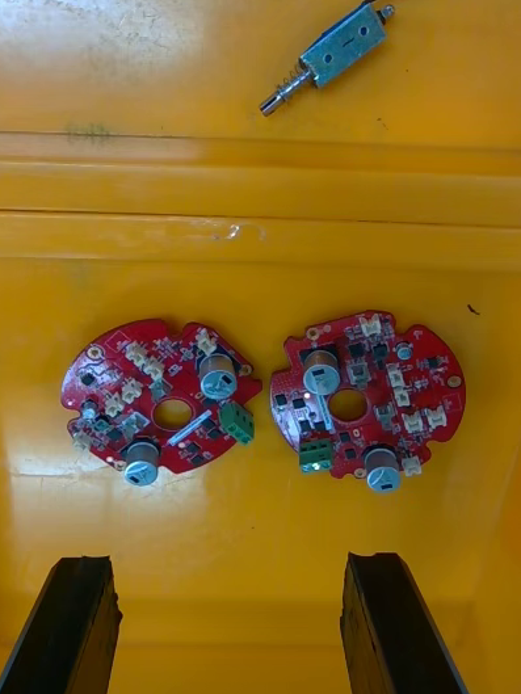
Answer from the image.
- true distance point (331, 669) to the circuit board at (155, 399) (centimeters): 22.3
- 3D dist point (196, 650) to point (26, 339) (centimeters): 23.3
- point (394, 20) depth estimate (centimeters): 19.5
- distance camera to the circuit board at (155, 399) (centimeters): 24.6
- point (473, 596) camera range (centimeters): 32.5
